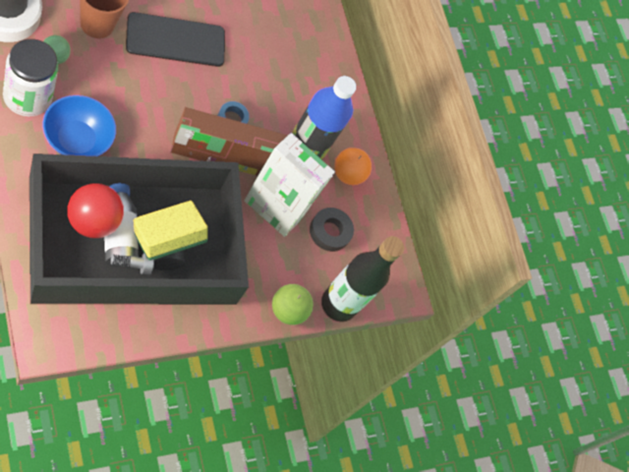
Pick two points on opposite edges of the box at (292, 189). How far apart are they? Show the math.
Real size ≈ 8.8 cm
Opposite edges: (265, 165), (310, 205)
Size in pixels = √((310 − 265)² + (205 − 165)²) = 60 px
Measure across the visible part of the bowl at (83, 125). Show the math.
Real size ≈ 10.5 cm
Opposite edges: (43, 123), (115, 127)
Size in pixels = √((115 − 43)² + (127 − 123)²) = 72 px
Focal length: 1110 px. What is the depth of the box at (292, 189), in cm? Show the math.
Distance = focal length × real size ÷ size in pixels = 1110 × 8.8 ÷ 60 = 162.8 cm
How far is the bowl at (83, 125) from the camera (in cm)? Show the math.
Distance = focal length × real size ÷ size in pixels = 1110 × 10.5 ÷ 72 = 161.9 cm
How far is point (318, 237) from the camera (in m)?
1.719
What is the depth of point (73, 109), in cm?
168.2
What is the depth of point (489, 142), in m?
3.070
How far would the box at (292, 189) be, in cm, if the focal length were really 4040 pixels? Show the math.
Distance = focal length × real size ÷ size in pixels = 4040 × 8.8 ÷ 60 = 592.5 cm
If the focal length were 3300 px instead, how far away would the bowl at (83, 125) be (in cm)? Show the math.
Distance = focal length × real size ÷ size in pixels = 3300 × 10.5 ÷ 72 = 481.2 cm
